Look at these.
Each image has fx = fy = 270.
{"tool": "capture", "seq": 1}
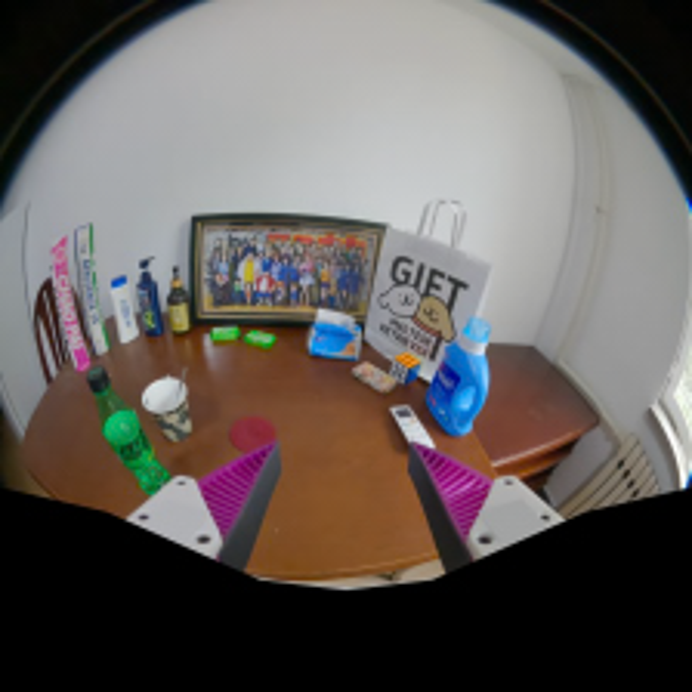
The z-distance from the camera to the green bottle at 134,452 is 9.5 inches.
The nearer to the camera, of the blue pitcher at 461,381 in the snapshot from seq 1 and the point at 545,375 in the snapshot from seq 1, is the blue pitcher at 461,381 in the snapshot from seq 1.
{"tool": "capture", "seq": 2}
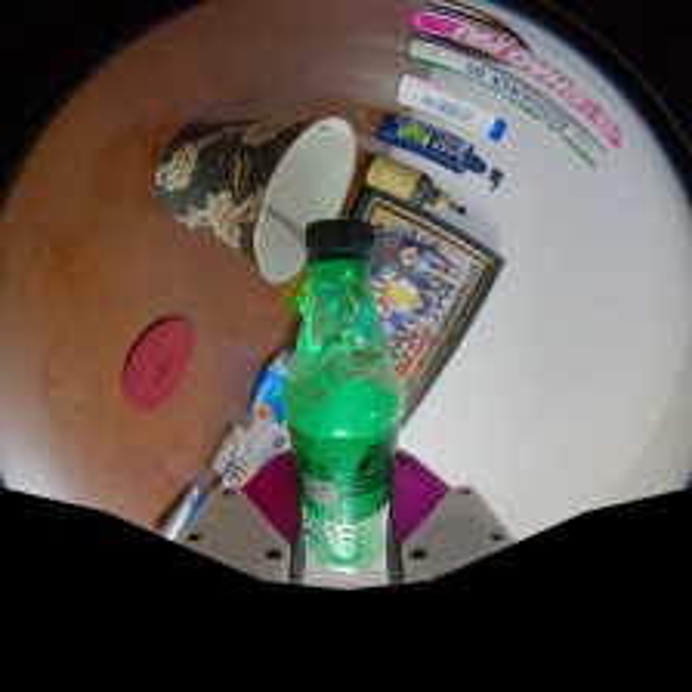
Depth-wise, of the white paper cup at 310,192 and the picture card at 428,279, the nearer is the white paper cup.
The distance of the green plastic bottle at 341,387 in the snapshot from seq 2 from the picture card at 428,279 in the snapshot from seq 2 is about 21.1 inches.
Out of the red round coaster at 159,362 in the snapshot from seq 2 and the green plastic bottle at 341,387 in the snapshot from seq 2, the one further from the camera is the red round coaster.
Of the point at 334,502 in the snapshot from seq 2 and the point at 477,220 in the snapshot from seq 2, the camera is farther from the point at 477,220 in the snapshot from seq 2.
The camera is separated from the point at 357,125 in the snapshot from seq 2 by 11.4 inches.
